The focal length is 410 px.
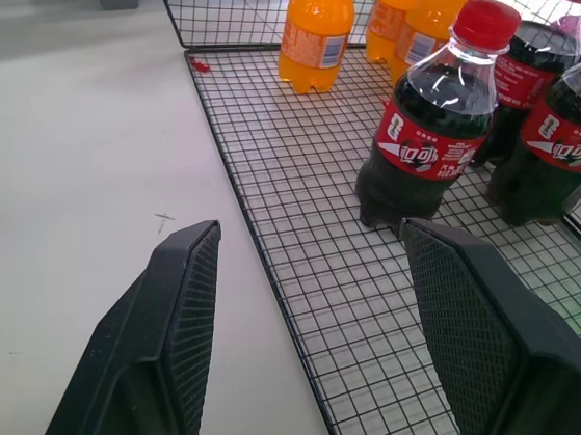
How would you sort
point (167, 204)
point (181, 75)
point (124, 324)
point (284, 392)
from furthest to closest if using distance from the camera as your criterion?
point (181, 75), point (167, 204), point (284, 392), point (124, 324)

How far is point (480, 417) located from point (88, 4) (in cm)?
53.6

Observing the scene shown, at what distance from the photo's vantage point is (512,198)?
32.1 cm

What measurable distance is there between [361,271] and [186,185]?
5.42 inches

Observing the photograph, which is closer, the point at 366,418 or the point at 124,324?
the point at 124,324

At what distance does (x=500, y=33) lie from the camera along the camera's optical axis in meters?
0.21

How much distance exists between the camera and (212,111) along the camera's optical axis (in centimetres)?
36.1

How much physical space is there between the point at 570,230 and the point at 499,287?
0.34 meters

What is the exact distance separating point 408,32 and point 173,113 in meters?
0.24

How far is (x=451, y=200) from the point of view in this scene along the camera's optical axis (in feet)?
1.12

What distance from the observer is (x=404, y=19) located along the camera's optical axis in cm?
40.3

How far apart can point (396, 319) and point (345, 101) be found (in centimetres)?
23.8

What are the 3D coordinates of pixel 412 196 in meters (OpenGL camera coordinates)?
(0.080, 0.014, -0.276)

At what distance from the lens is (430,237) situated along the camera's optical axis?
0.288 ft

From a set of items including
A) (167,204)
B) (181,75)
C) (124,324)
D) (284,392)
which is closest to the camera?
(124,324)

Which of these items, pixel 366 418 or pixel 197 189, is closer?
pixel 366 418

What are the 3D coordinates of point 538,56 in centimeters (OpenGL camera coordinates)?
(17.6, 11.5, -29.5)

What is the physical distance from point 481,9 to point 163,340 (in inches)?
8.99

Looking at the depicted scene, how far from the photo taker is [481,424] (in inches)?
2.70

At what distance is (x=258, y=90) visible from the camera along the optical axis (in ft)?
1.30

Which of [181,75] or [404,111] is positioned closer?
[404,111]

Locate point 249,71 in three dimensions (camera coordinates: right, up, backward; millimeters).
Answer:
(-42, 151, -419)

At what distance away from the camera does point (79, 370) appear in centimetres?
5.9
